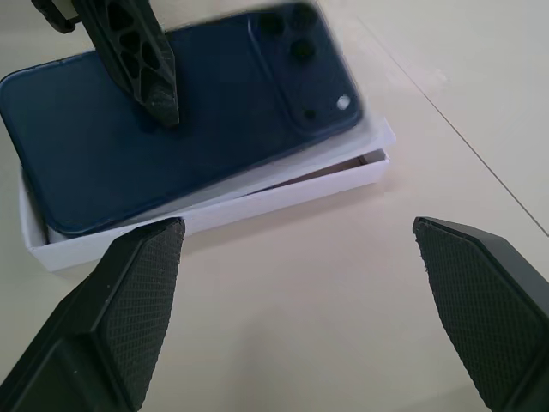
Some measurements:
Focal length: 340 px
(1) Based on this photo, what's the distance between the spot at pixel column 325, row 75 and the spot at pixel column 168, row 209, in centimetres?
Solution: 10.0 centimetres.
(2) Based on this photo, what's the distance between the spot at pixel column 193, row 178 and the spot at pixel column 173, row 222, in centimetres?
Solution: 6.0 centimetres.
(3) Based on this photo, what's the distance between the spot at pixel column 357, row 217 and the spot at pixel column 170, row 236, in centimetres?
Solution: 11.5 centimetres.
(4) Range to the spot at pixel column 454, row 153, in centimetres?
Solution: 21.6 centimetres.
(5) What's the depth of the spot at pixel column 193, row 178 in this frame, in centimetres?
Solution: 15.1 centimetres.
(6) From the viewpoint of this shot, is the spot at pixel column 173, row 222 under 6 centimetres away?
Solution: No.
